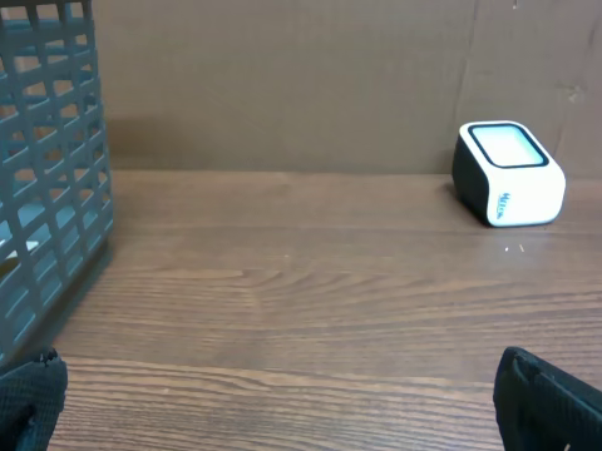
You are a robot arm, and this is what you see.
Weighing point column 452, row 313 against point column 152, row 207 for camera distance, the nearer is point column 452, row 313.
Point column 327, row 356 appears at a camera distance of 31.5 centimeters.
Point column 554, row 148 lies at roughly 59.5 centimeters from the camera.
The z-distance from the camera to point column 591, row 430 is 7.1 centimeters.
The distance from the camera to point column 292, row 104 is 59.5 centimeters.
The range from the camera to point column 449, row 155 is 61.2 centimeters.
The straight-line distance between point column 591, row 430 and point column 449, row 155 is 58.3 centimeters.
